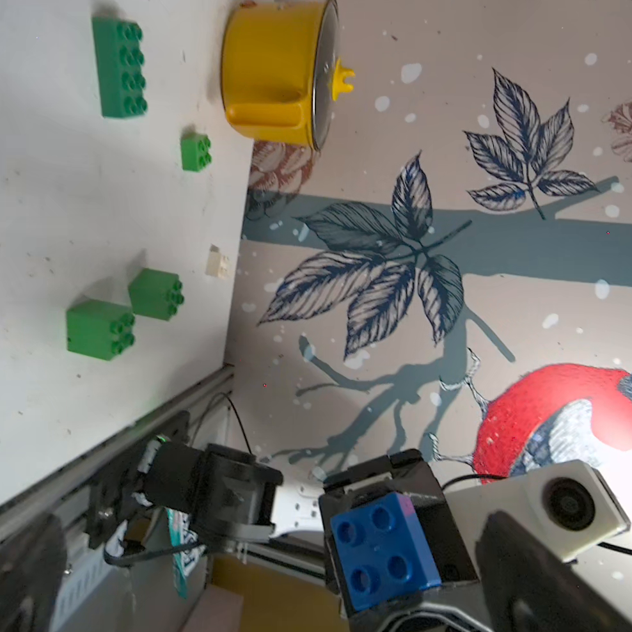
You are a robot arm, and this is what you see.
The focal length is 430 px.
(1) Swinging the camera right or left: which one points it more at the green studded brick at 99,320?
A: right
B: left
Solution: B: left
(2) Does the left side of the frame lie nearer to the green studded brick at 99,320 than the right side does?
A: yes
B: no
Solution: A: yes
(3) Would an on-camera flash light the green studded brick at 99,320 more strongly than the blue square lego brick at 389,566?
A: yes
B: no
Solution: B: no
